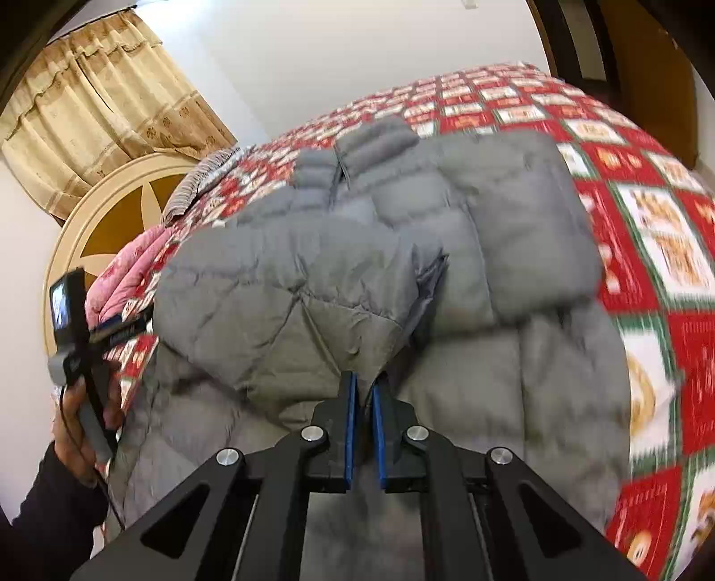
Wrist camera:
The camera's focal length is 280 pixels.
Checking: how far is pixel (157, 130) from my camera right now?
Approximately 1.143 metres.
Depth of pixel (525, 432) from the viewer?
Approximately 0.094 metres.
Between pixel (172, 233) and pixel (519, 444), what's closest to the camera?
Pixel (519, 444).
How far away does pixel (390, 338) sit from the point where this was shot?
Approximately 0.117 metres.
